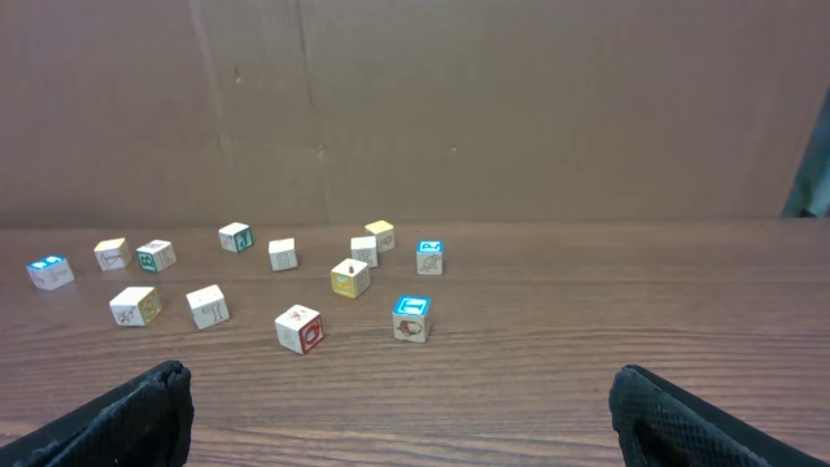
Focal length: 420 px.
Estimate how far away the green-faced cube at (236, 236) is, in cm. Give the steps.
Real size: about 4.3 cm
Edges: (222, 244), (251, 229)
Apparent size = sqrt((251 - 222)^2 + (244 - 229)^2) = 33 px
Distance from the camera = focal length * real size / apparent size = 420 * 4.3 / 33 = 54.7 cm
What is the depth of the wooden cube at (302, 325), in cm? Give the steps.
Real size: about 4.4 cm
Edges: (282, 343), (318, 313)
Apparent size = sqrt((318 - 282)^2 + (343 - 313)^2) = 47 px
Distance from the camera = focal length * real size / apparent size = 420 * 4.4 / 47 = 39.3 cm
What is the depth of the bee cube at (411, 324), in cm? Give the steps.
Real size: about 4.1 cm
Edges: (411, 296), (411, 340)
Apparent size = 340 - 296 = 44 px
Distance from the camera = focal length * real size / apparent size = 420 * 4.1 / 44 = 39.1 cm
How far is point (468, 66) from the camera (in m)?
0.55
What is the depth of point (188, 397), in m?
0.09
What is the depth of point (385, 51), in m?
0.55
